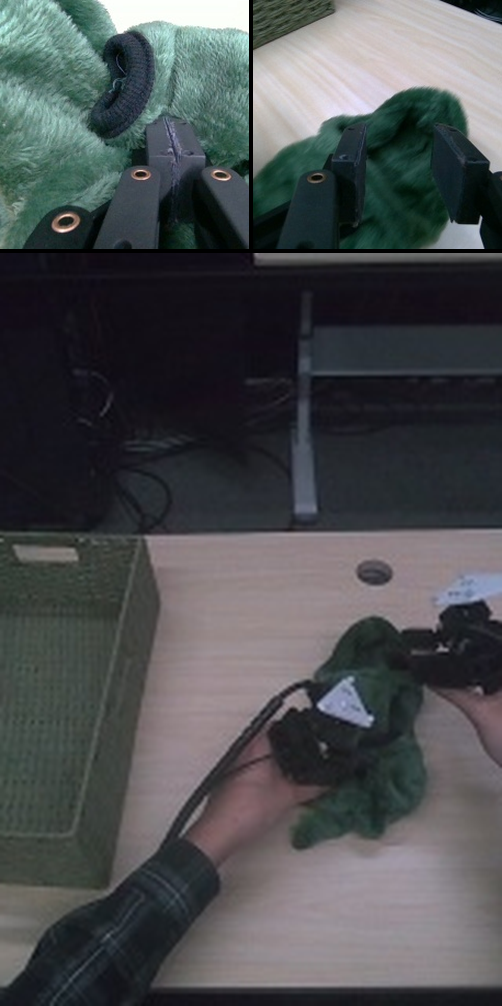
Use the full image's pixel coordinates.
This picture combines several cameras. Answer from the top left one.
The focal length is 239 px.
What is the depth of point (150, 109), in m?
0.095
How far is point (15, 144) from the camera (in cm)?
7.4
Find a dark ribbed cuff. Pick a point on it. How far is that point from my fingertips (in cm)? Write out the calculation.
Where the fingertips would meet: pixel (165, 137), depth: about 11.4 cm
Dark ribbed cuff: pixel (124, 83), depth: about 9.2 cm
Ahead = object depth - fingertip depth = 9.2 - 11.4 = -2.2 cm
Right of the fingertips: about -1.7 cm
Down from the fingertips: about -2.2 cm
Total distance = sqrt(ahead^2 + right^2 + down^2) = sqrt((-2.2)^2 + (-1.7)^2 + (-2.2)^2) = 3.5 cm
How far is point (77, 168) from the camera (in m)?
0.081
